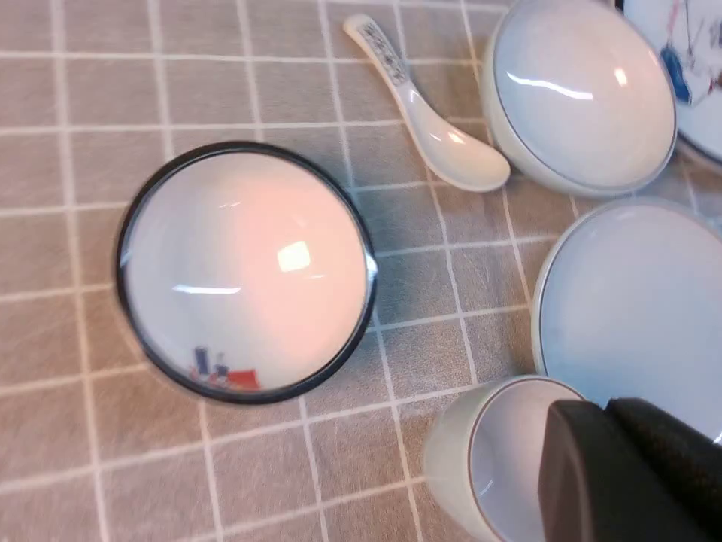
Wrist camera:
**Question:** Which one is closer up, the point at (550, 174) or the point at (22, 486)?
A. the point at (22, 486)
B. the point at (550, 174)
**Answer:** A

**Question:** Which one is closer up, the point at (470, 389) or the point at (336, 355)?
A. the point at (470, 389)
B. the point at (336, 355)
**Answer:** B

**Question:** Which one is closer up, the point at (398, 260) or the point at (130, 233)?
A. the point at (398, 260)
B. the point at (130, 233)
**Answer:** B

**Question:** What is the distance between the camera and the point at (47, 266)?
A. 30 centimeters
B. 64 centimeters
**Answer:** A

